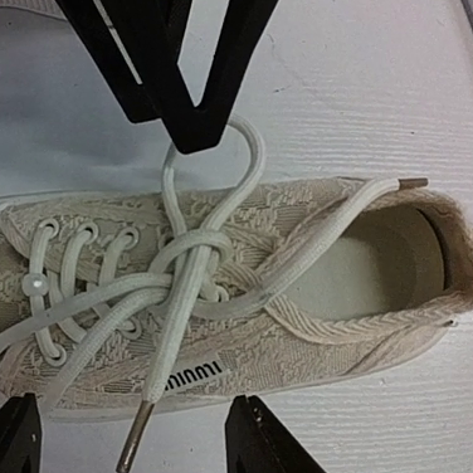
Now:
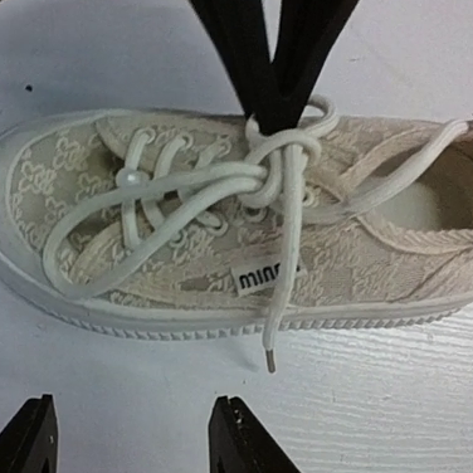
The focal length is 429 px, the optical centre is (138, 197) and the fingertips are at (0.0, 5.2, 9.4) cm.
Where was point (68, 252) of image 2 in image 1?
out of view
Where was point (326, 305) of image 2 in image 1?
[258, 391]
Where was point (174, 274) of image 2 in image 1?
[96, 378]
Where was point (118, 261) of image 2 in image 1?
[38, 367]
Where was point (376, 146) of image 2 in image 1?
[299, 224]
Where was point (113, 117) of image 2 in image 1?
[15, 208]
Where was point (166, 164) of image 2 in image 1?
[71, 265]
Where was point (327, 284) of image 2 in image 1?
[255, 377]
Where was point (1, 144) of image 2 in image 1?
out of view
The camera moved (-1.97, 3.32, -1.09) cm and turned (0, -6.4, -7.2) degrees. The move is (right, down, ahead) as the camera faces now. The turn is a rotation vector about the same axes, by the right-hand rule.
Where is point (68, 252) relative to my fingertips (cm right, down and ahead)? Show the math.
Match in image 1: out of view, so can't triangulate
Depth ~ 16.2 cm
Right of the camera = (x - centre x) * depth / focal length = (68 - 138) * 16.2 / 429 = -2.6 cm
Down from the camera = (y - centre y) * depth / focal length = (252 - 197) * 16.2 / 429 = 2.1 cm
From the fingertips = (right, down, depth) - fingertips = (-2.6, 2.1, 16.2) - (0.0, 5.2, 9.4) = (-2.6, -3.1, 6.8) cm
Between the fingers? no
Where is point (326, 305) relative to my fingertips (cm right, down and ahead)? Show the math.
Match in image 1: (258, 391)
Lens distortion: too large to triangulate
Depth ~ 13.6 cm
Right of the camera ~ 6.5 cm
Down from the camera ~ 3.7 cm
From the fingertips = (right, down, depth) - fingertips = (6.5, 3.7, 13.6) - (0.0, 5.2, 9.4) = (6.5, -1.5, 4.2) cm
Between the fingers? no
